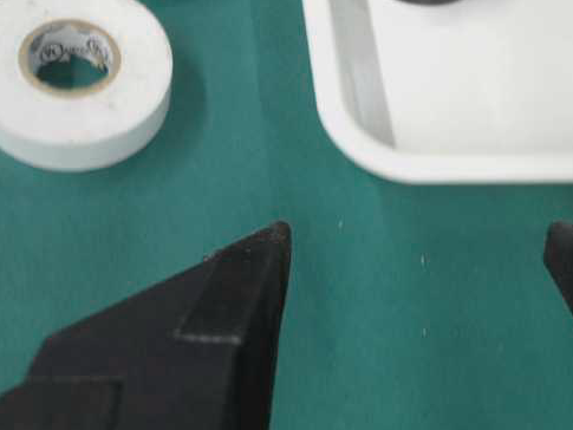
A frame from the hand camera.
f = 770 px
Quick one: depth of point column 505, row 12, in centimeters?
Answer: The camera is 35.3 cm from point column 505, row 12.
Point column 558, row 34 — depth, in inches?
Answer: Looks like 13.8 in.
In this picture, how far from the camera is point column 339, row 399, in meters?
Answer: Close to 0.264 m.
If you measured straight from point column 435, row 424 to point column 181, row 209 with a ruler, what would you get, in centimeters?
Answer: Approximately 11.9 cm.
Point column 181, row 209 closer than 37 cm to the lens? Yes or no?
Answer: yes
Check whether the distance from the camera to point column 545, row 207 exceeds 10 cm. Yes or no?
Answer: yes
